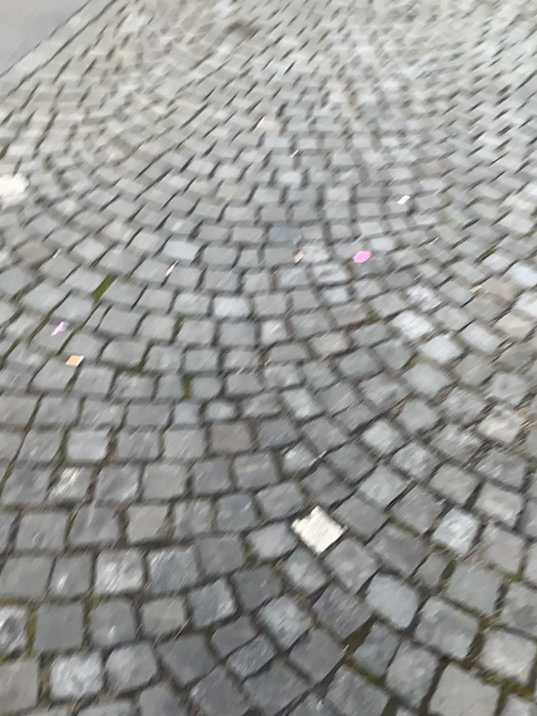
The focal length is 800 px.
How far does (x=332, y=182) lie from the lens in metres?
2.35

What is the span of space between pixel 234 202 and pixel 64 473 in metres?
0.98

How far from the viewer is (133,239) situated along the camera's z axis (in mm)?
2185

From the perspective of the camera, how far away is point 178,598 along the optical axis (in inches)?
58.5

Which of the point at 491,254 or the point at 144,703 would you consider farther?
the point at 491,254

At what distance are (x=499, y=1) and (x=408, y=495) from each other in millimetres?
2426

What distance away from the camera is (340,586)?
1.50 meters

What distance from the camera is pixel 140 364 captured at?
6.20 ft

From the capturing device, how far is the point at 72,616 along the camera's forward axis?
1463mm

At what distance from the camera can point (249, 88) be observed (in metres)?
2.70

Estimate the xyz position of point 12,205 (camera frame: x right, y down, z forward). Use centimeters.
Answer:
(-74, -44, 230)

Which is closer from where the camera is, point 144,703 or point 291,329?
point 144,703

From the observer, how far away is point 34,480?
5.47 ft

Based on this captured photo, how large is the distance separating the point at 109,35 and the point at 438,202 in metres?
1.49

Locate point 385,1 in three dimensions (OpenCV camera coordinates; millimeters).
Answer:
(476, -1445, 3178)

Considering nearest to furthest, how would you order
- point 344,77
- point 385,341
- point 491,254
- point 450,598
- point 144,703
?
1. point 144,703
2. point 450,598
3. point 385,341
4. point 491,254
5. point 344,77

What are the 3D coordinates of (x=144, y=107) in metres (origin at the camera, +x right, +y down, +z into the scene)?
(-0.41, -0.83, 2.62)

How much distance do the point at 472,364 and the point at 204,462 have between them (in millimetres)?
667

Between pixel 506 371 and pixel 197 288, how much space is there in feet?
2.59

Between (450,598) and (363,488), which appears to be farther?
(363,488)

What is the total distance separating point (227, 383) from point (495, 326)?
26.3 inches

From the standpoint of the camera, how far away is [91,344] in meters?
1.93

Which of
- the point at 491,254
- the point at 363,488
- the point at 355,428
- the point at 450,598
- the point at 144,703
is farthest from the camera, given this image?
the point at 491,254
